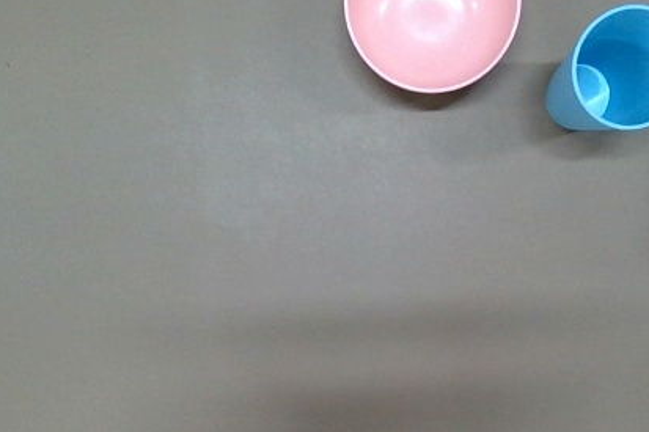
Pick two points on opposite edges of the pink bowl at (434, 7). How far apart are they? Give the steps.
Actual size ~ 13.5 cm
Opposite edges: (344, 7), (519, 7)
Size in pixels = 519 - 344 = 175 px
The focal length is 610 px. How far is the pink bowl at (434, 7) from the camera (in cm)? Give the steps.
Depth = focal length * actual size / size in pixels = 610 * 13.5 / 175 = 47.1 cm
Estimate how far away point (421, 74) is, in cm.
50.0
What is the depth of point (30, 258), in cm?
54.4
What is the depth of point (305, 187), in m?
0.533
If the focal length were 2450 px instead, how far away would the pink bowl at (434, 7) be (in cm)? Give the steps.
Depth = focal length * actual size / size in pixels = 2450 * 13.5 / 175 = 189.0 cm
